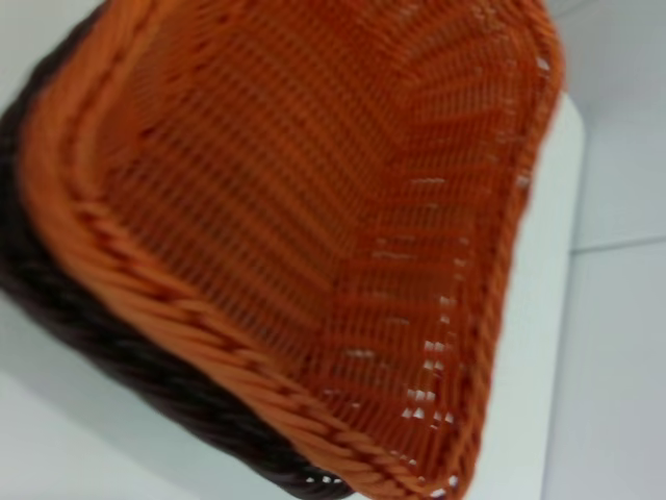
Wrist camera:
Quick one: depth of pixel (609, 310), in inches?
The camera is 24.1 inches from pixel (609, 310).
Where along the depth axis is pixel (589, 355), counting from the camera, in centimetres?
Depth: 60.4 centimetres.
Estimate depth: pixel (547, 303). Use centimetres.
The camera is 62.0 centimetres from pixel (547, 303).
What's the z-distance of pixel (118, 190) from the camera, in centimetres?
The camera is 29.9 centimetres from pixel (118, 190).
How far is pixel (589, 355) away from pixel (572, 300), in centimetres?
My estimate is 6.4 centimetres.
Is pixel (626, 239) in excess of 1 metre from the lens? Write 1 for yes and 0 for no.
0
